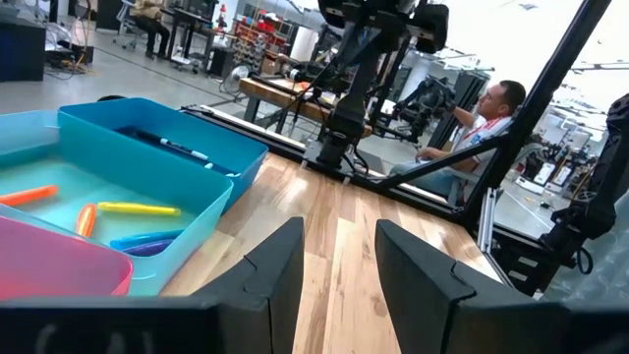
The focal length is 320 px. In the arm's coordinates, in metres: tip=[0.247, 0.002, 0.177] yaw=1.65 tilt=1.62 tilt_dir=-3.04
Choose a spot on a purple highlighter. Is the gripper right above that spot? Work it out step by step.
Purple highlighter: pixel (142, 249)
Where the gripper would land: below the picture
Offset right in the picture ≈ -0.137 m
Offset up in the picture ≈ 0.184 m
Picture right, in the arm's axes = (cos(yaw), sin(yaw)) = (cos(1.65), sin(1.65)) = (-0.079, 0.997)
Picture up, in the arm's axes = (-sin(yaw), cos(yaw)) = (-0.997, -0.079)
Move = offset right × picture right + offset up × picture up = -0.137 × (-0.079, 0.997) + 0.184 × (-0.997, -0.079) = (-0.173, -0.151) m
Goal = tip + move = (0.247, 0.002) + (-0.173, -0.151) = (0.074, -0.149) m
Length of the move = √((-0.173)² + (-0.151)²) = 0.230 m
Lined up (within 0.02 m)? 0.230 ≥ 0.02, so no
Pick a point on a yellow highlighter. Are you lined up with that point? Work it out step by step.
Yellow highlighter: pixel (130, 207)
Where the gripper would land: below the picture
Offset right in the picture ≈ -0.183 m
Offset up in the picture ≈ 0.242 m
Picture right, in the arm's axes = (cos(yaw), sin(yaw)) = (cos(1.65), sin(1.65)) = (-0.079, 0.997)
Picture up, in the arm's axes = (-sin(yaw), cos(yaw)) = (-0.997, -0.079)
Move = offset right × picture right + offset up × picture up = -0.183 × (-0.079, 0.997) + 0.242 × (-0.997, -0.079) = (-0.227, -0.202) m
Goal = tip + move = (0.247, 0.002) + (-0.227, -0.202) = (0.020, -0.200) m
Length of the move = √((-0.227)² + (-0.202)²) = 0.304 m
Lined up (within 0.02 m)? 0.304 ≥ 0.02, so no
